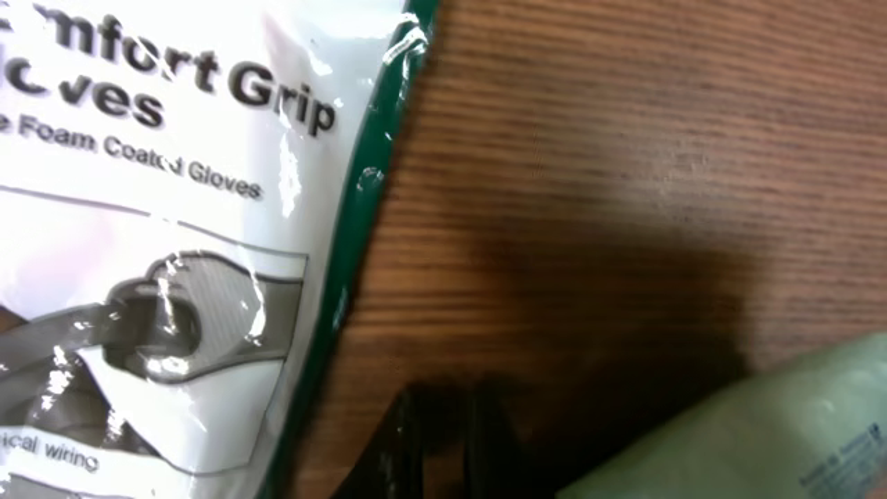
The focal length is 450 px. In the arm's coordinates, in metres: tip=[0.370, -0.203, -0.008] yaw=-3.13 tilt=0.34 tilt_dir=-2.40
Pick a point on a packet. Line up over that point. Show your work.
Packet: at (201, 111)
Where the gripper would land: (436, 399)
Offset right in the picture ≈ -0.037 m
Offset up in the picture ≈ 0.059 m
Picture right, in the arm's axes = (cos(yaw), sin(yaw)) = (cos(-3.13), sin(-3.13)) = (-1.000, -0.012)
Picture up, in the arm's axes = (-sin(yaw), cos(yaw)) = (0.012, -1.000)
Move = offset right × picture right + offset up × picture up = -0.037 × (-1.000, -0.012) + 0.059 × (0.012, -1.000) = (0.038, -0.059) m
New position = tip + move = (0.370, -0.203) + (0.038, -0.059) = (0.408, -0.262) m
Length of the move = √(0.038² + (-0.059)²) = 0.070 m
Lined up before the move (within 0.02 m)? 0.070 ≥ 0.02, so no
